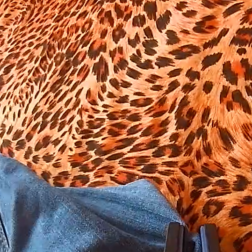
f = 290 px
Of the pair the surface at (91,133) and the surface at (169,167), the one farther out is the surface at (91,133).
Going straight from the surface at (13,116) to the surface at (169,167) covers 14 centimeters.
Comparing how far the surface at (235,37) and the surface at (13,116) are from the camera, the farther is the surface at (13,116).
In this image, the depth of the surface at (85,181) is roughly 19 centimeters.
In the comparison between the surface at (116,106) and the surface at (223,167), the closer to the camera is the surface at (223,167).
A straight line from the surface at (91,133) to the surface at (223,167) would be 9 centimeters long.
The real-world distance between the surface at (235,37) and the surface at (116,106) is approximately 10 centimeters.
